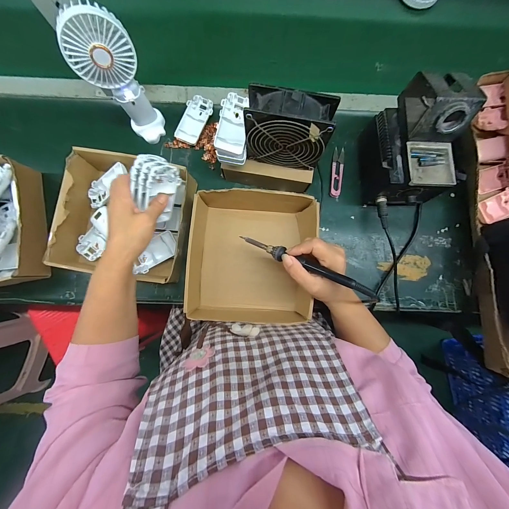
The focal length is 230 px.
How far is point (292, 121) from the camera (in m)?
0.32
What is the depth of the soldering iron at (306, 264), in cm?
32.2
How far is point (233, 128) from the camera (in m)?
0.35
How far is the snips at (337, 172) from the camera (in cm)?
44.7
